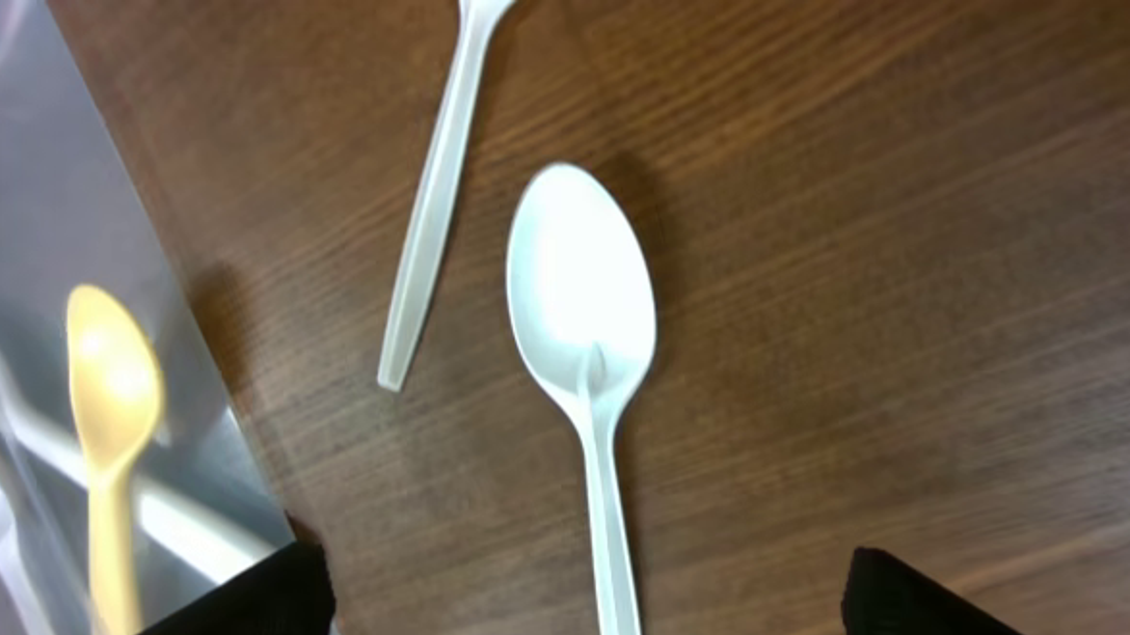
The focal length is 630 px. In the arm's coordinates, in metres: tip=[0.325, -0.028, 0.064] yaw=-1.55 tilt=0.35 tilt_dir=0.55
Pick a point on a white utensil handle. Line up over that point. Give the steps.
White utensil handle: pixel (606, 522)
Going straight down, the gripper lands at: (638, 439)
Gap right in the picture ≈ -0.008 m
Gap up in the picture ≈ -0.024 m
Picture right, in the arm's axes = (cos(yaw), sin(yaw)) = (cos(-1.55), sin(-1.55)) = (0.021, -1.000)
Picture up, in the arm's axes = (-sin(yaw), cos(yaw)) = (1.000, 0.021)
Move = gap right × picture right + gap up × picture up = -0.008 × (0.021, -1.000) + (-0.024) × (1.000, 0.021) = (-0.024, 0.007) m
Goal = tip + move = (0.325, -0.028) + (-0.024, 0.007) = (0.301, -0.021) m
Distance to move = √((-0.024)² + 0.007²) = 0.025 m
Lined up already (within 0.02 m)? 0.025 ≥ 0.02, so no
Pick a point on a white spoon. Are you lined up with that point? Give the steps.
White spoon: pixel (581, 302)
Going straight down, the gripper lands at: (638, 439)
Gap right in the picture ≈ -0.014 m
Gap up in the picture ≈ 0.037 m
Picture right, in the arm's axes = (cos(yaw), sin(yaw)) = (cos(-1.55), sin(-1.55)) = (0.021, -1.000)
Picture up, in the arm's axes = (-sin(yaw), cos(yaw)) = (1.000, 0.021)
Move = gap right × picture right + gap up × picture up = -0.014 × (0.021, -1.000) + 0.037 × (1.000, 0.021) = (0.037, 0.015) m
Goal = tip + move = (0.325, -0.028) + (0.037, 0.015) = (0.362, -0.013) m
Distance to move = √(0.037² + 0.015²) = 0.040 m
Lined up (within 0.02 m)? 0.040 ≥ 0.02, so no
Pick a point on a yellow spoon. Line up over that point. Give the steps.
Yellow spoon: pixel (114, 363)
Going straight down, the gripper lands at: (638, 439)
Gap right in the picture ≈ -0.152 m
Gap up in the picture ≈ 0.018 m
Picture right, in the arm's axes = (cos(yaw), sin(yaw)) = (cos(-1.55), sin(-1.55)) = (0.021, -1.000)
Picture up, in the arm's axes = (-sin(yaw), cos(yaw)) = (1.000, 0.021)
Move = gap right × picture right + gap up × picture up = -0.152 × (0.021, -1.000) + 0.018 × (1.000, 0.021) = (0.015, 0.152) m
Goal = tip + move = (0.325, -0.028) + (0.015, 0.152) = (0.340, 0.124) m
Distance to move = √(0.015² + 0.152²) = 0.153 m
Lined up already (within 0.02 m)? 0.153 ≥ 0.02, so no
